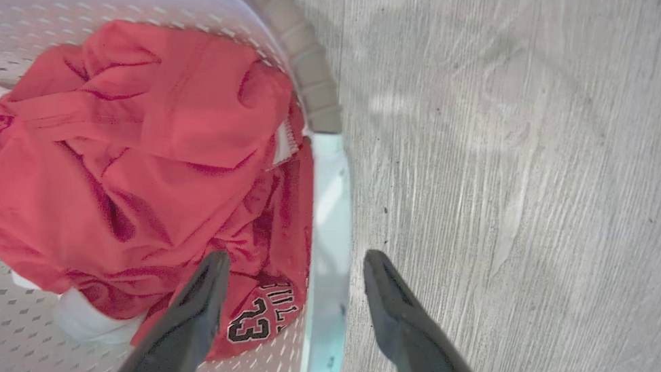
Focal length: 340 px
proximity winner pixel (575, 80) vs pixel (136, 249): pixel (136, 249)
proximity winner pixel (240, 215) vs pixel (409, 115): pixel (240, 215)
pixel (579, 178) camera distance: 25.0 cm
